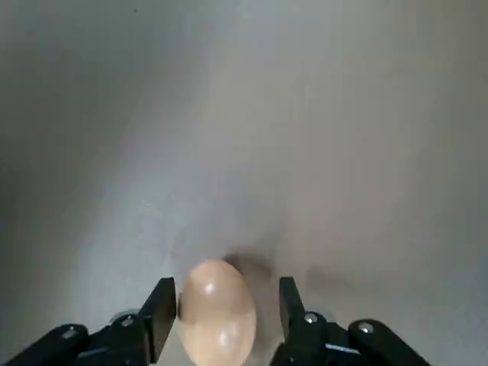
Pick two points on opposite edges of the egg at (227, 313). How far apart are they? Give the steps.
Physical size ≈ 3.9 cm
Endpoints: (178, 313), (255, 313)
Apparent size = 255 - 178 = 77 px
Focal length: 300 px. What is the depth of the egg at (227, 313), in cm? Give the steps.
Distance from the camera = focal length · physical size / apparent size = 300 · 3.9 / 77 = 15.2 cm
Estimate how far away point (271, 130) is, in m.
0.186
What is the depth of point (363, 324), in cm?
9.9
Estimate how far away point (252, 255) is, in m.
0.182
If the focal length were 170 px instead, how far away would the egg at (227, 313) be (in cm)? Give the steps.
Distance from the camera = focal length · physical size / apparent size = 170 · 3.9 / 77 = 8.6 cm
